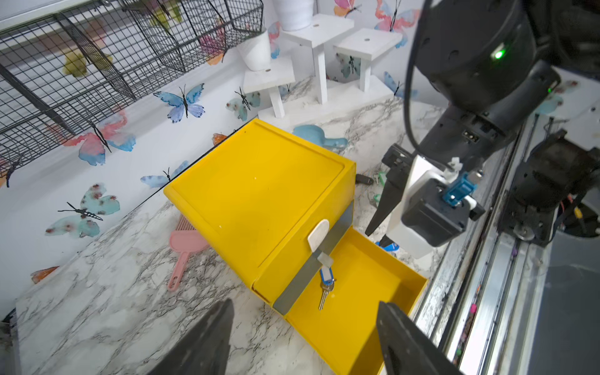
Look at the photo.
### depth from camera for the surface at x=350, y=284
Give it in centimetres.
39.2

### depth from camera for the surface at x=205, y=87
Give it in centimetres.
63.9

### depth from camera for the surface at x=119, y=145
Give it in centimetres.
53.4

